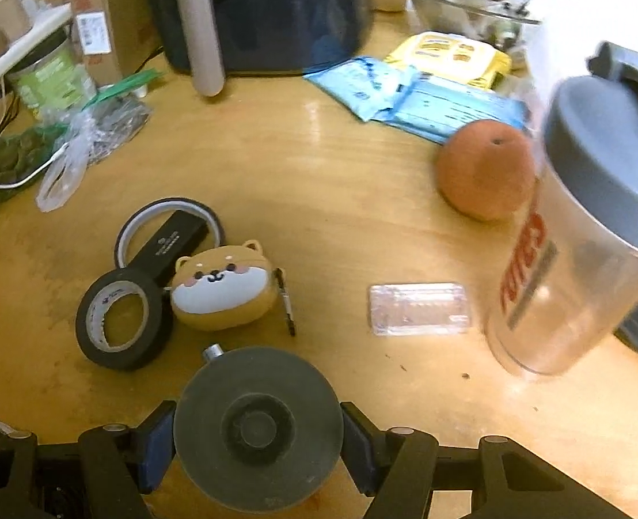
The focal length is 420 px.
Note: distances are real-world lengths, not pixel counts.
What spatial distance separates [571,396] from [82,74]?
1.980 ft

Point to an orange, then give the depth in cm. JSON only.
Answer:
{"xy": [486, 170], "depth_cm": 29.3}

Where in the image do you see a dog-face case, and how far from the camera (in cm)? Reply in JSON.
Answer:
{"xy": [221, 288], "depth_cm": 26.0}

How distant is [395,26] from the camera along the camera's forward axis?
0.558 meters

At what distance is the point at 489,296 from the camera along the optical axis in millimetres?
293

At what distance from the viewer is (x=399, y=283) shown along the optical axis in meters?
0.304

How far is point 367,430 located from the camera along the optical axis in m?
0.111

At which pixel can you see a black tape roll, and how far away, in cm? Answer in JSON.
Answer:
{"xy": [124, 320], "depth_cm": 29.7}

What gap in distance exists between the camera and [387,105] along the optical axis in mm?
402

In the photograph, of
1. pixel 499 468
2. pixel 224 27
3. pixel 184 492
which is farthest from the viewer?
pixel 224 27

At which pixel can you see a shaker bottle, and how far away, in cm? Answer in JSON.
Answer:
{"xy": [610, 219], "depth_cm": 13.2}

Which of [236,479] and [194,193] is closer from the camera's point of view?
[236,479]

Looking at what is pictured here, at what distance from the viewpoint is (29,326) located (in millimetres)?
302

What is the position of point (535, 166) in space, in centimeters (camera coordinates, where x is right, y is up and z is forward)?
(16.8, 7.5, 29.9)

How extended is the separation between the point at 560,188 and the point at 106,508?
0.178 meters

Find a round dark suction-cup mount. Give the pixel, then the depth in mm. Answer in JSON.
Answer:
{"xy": [259, 435], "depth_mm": 124}

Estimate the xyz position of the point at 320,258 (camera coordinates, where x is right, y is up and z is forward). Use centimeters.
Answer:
(0.1, 0.0, 32.1)

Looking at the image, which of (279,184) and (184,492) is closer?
(184,492)

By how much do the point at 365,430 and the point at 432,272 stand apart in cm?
21.2

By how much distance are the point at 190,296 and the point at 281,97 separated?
28.6cm

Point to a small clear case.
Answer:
(420, 309)

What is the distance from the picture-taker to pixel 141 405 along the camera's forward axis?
10.20 inches

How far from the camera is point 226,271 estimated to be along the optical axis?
26.4cm
